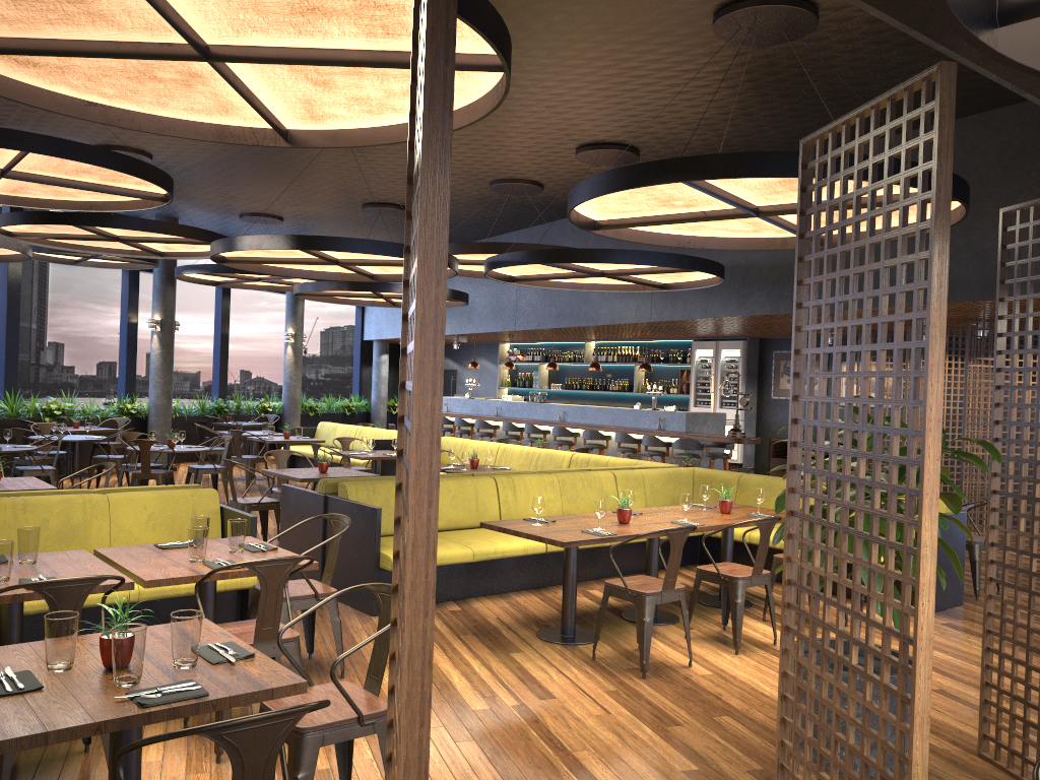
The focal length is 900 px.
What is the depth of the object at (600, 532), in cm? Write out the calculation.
Opposite edges: (582, 530), (616, 535)
True span ≈ 23.2 cm
Span in pixels = √((616 - 582)² + (535 - 530)²) = 34 px
Distance = focal length × true span / span in pixels = 900 × 23.2 / 34 = 614.1 cm
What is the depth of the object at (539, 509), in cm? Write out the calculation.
Opposite edges: (538, 495), (538, 526)
True span ≈ 21.4 cm
Span in pixels = 526 - 495 = 31 px
Distance = focal length × true span / span in pixels = 900 × 21.4 / 31 = 621.3 cm
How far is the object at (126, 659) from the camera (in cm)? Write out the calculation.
Opposite edges: (128, 623), (128, 687)
True span ≈ 20.2 cm
Span in pixels = 687 - 623 = 64 px
Distance = focal length × true span / span in pixels = 900 × 20.2 / 64 = 284.1 cm
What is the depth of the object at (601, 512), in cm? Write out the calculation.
Opposite edges: (599, 499), (602, 528)
True span ≈ 20.6 cm
Span in pixels = √((602 - 599)² + (528 - 499)²) = 29 px
Distance = focal length × true span / span in pixels = 900 × 20.6 / 29 = 639.3 cm
